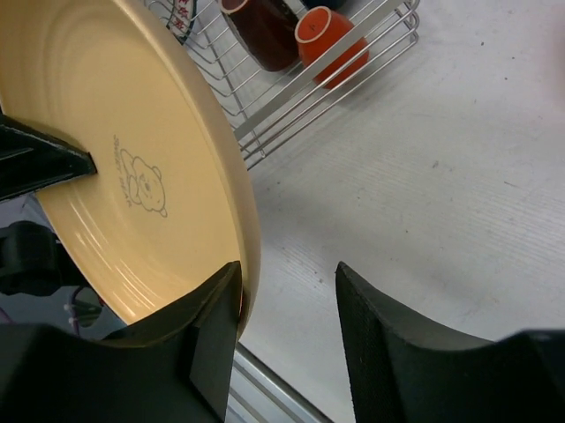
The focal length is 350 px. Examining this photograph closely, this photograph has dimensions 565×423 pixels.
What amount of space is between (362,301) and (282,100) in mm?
234

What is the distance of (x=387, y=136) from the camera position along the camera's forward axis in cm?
34.8

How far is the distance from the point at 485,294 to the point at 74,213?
32.2cm

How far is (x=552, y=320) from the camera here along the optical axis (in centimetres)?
26.4

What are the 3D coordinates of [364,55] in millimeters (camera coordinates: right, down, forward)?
(70, -152, 325)

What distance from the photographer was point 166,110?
0.475 feet

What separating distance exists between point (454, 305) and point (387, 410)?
0.264 metres

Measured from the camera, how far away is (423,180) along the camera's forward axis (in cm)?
32.5

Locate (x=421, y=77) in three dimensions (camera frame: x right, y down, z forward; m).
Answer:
(0.129, -0.137, 0.338)

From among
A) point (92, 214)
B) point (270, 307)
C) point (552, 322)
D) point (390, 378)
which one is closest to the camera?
point (390, 378)

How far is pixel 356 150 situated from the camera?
363 millimetres

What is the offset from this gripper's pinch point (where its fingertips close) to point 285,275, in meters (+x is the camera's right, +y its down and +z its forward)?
(-0.003, 0.047, 0.236)

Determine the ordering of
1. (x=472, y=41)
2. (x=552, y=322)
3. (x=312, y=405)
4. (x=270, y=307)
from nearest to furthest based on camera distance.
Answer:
(x=552, y=322), (x=472, y=41), (x=312, y=405), (x=270, y=307)

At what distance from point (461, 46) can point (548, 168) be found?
0.139 metres

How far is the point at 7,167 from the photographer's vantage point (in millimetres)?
210

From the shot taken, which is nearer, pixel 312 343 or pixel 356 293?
pixel 356 293

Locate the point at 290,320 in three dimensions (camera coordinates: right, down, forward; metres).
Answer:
(0.000, 0.112, 0.375)

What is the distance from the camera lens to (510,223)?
11.27 inches

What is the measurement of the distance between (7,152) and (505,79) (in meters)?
0.380

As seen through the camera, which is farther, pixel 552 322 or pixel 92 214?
pixel 552 322

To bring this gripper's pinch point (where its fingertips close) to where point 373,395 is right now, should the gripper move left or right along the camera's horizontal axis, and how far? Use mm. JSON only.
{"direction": "right", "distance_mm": 21}

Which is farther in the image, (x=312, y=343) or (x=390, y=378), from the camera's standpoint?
(x=312, y=343)

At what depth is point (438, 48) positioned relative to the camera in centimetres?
33.4

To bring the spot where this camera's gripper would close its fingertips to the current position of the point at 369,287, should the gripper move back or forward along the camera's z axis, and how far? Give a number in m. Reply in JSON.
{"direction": "back", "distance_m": 0.040}

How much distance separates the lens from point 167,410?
0.066 metres

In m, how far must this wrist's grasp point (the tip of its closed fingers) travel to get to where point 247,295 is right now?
0.027

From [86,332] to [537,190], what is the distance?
61.5 cm
